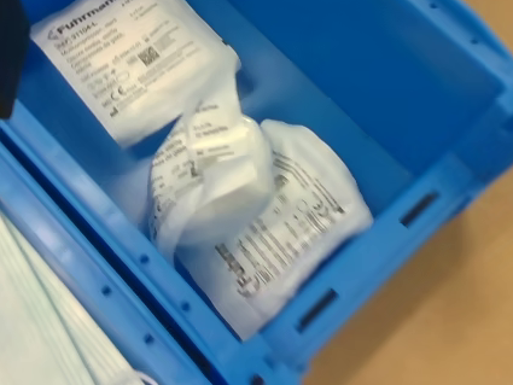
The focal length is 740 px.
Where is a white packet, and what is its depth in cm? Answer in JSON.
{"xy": [137, 53], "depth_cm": 36.0}
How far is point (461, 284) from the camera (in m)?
0.345
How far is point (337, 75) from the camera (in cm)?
36.3
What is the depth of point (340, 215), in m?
0.324
